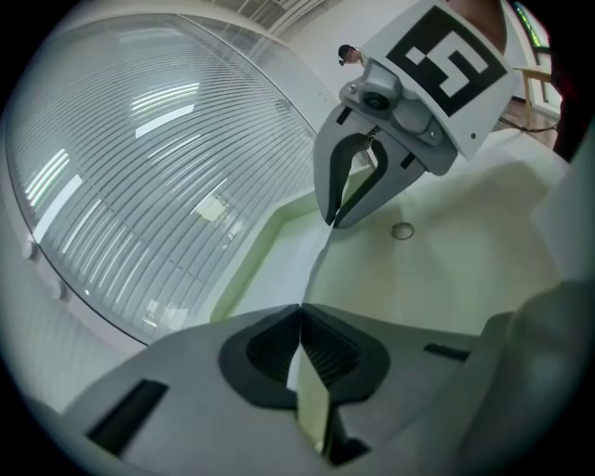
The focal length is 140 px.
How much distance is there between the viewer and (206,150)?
0.243 metres

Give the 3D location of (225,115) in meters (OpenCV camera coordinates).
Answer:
(-0.198, -0.320, 0.279)

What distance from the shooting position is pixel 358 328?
6.4 centimetres

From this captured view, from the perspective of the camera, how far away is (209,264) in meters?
0.219

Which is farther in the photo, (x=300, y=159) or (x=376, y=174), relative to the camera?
(x=300, y=159)

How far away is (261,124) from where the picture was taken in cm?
36.8

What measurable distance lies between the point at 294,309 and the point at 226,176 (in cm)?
29.7

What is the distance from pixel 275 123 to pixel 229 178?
316 millimetres

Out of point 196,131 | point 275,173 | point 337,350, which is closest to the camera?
point 337,350

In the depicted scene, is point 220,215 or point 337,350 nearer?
point 337,350

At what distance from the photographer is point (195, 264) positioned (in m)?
0.202

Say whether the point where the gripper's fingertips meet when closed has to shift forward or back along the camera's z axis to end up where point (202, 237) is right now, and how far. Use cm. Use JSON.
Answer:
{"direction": "forward", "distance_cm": 11.0}

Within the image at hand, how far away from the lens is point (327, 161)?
11.6 cm

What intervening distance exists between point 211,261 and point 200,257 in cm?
2.1

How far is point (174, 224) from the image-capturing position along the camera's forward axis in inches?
7.39

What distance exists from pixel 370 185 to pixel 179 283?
289 millimetres

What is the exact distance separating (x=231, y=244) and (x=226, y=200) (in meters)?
0.092

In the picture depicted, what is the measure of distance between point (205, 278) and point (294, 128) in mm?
601

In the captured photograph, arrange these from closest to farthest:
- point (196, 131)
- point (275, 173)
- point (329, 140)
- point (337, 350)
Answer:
point (337, 350) → point (329, 140) → point (196, 131) → point (275, 173)

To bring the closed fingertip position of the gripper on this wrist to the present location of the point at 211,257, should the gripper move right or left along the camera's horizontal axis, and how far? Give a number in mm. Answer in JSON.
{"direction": "left", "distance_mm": 166}

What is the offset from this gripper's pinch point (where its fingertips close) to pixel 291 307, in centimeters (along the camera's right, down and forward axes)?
(-1.4, 0.2, -1.0)

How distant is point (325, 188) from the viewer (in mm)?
130

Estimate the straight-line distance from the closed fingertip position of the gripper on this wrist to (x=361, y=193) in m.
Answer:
0.105

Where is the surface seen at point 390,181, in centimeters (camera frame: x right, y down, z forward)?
(7.8, -4.6, 10.3)

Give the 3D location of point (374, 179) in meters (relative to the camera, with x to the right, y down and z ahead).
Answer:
(0.066, -0.049, 0.110)

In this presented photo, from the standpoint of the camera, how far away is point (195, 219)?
217 mm

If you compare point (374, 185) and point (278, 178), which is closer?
point (374, 185)
